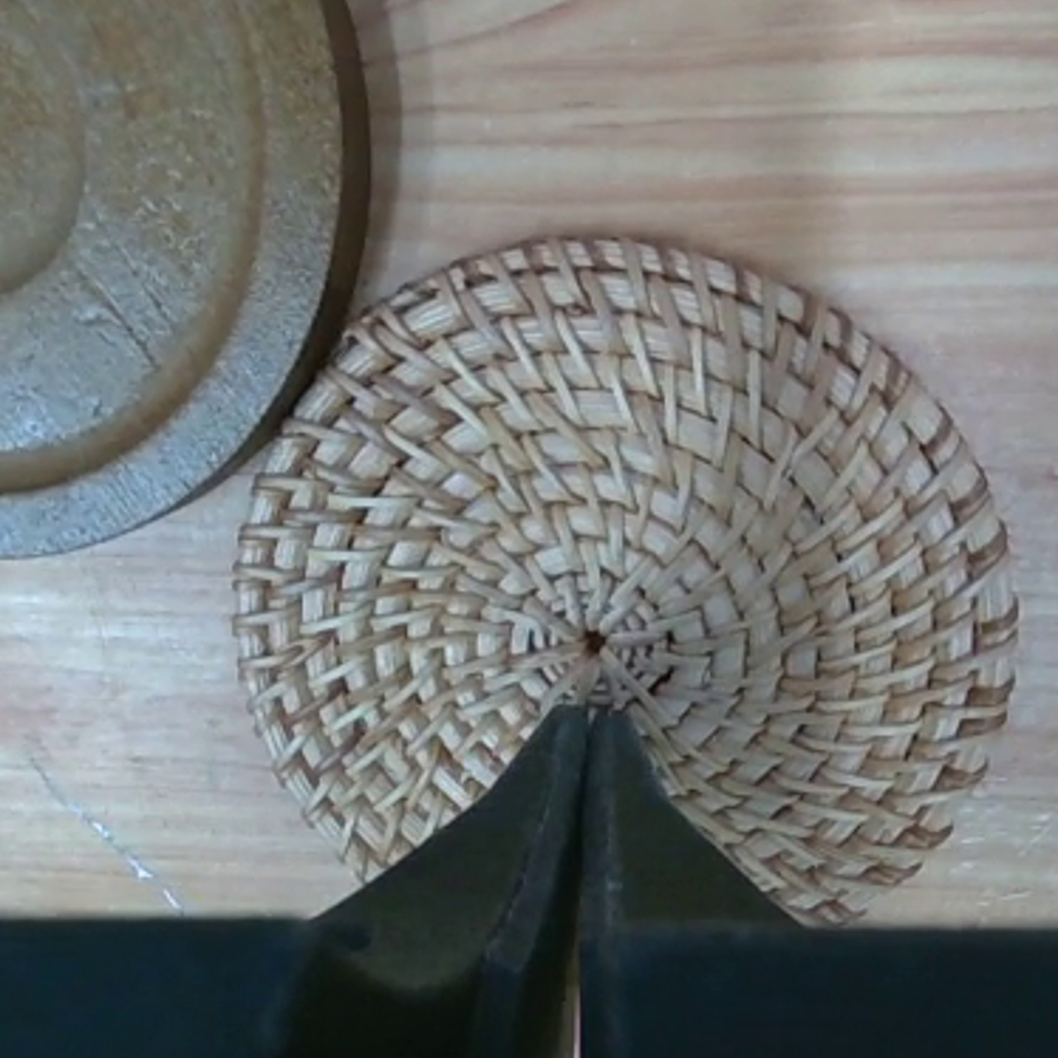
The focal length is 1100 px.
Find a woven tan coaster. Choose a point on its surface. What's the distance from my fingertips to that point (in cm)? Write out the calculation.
Where the fingertips would meet: at (589, 737), depth ~ 14.9 cm
Woven tan coaster: at (623, 473), depth ~ 14.8 cm
Ahead = object depth - fingertip depth = 14.8 - 14.9 = -0.1 cm
Right of the fingertips ~ 0.5 cm
Down from the fingertips ~ -3.5 cm
Total distance = sqrt(ahead**2 + right**2 + down**2) = sqrt((-0.1)**2 + 0.5**2 + (-3.5)**2) = 3.5 cm
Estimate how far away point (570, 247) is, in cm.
14.0
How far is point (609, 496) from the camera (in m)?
0.15
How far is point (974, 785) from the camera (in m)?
0.15
